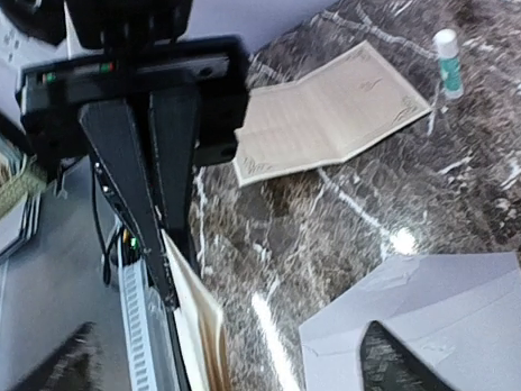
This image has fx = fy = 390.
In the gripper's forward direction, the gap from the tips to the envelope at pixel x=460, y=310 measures 12.7 cm.
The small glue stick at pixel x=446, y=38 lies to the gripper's right.
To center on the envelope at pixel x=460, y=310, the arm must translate right.
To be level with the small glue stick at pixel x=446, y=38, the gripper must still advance 31.3 cm.
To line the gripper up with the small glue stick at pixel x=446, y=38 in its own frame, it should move 23.1 cm right and 4.0 cm up.
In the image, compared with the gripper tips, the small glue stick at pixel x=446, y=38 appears higher.
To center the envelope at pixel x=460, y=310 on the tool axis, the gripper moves 20.2 cm right and 15.9 cm down.
